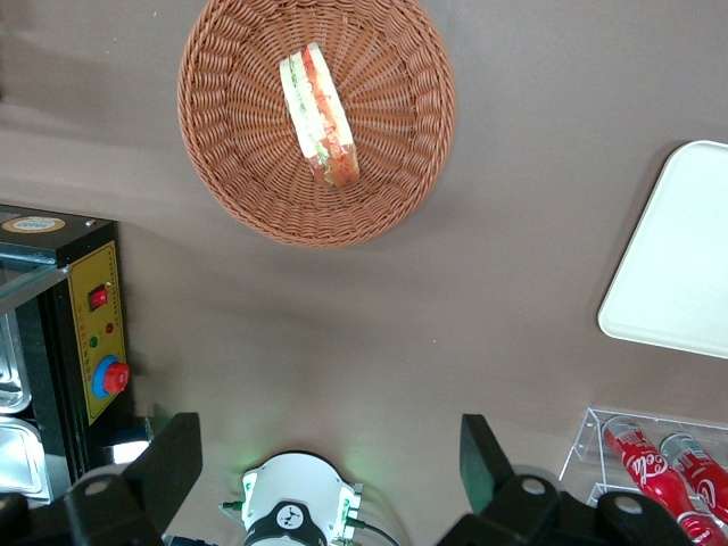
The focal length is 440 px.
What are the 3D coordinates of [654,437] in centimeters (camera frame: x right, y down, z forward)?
(44.5, 24.5, 67.8)

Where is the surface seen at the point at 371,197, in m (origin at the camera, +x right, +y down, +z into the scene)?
(0.005, -0.099, 0.538)

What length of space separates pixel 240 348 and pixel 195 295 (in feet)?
0.336

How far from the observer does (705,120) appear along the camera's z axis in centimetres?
50.2

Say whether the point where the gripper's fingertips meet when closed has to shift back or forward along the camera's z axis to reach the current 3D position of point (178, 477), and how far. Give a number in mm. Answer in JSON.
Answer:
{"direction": "back", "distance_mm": 34}

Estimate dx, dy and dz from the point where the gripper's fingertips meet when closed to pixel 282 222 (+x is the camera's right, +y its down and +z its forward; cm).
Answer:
(-9.0, -12.1, 36.9)

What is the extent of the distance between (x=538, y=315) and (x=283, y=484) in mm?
450

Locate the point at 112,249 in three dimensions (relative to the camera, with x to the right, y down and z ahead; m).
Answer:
(-0.335, -0.039, 0.576)

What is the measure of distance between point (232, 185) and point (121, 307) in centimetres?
27.1

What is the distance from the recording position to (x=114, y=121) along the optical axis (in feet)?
1.748

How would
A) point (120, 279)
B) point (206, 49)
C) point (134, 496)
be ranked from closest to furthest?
point (134, 496) → point (206, 49) → point (120, 279)

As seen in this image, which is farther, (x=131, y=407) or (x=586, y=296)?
(x=131, y=407)

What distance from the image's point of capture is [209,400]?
2.278 feet

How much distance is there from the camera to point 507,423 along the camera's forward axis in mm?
685

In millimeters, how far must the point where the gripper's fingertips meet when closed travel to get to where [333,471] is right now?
612

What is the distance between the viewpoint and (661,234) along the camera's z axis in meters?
0.555

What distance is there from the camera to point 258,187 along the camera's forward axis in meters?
0.543

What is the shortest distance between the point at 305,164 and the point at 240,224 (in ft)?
0.407

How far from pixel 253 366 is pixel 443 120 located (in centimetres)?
44.0

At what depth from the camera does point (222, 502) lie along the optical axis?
78.4cm

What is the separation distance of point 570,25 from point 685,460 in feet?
2.040

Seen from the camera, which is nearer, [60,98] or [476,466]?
[476,466]

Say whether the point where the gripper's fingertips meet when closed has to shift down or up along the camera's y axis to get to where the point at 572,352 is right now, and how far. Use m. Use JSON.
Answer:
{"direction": "down", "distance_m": 0.052}

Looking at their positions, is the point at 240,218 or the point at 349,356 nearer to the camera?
the point at 240,218

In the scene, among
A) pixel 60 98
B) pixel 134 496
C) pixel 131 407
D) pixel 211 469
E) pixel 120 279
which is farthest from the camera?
pixel 211 469

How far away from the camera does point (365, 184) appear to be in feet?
1.762

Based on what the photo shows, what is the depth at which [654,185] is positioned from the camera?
1.748ft
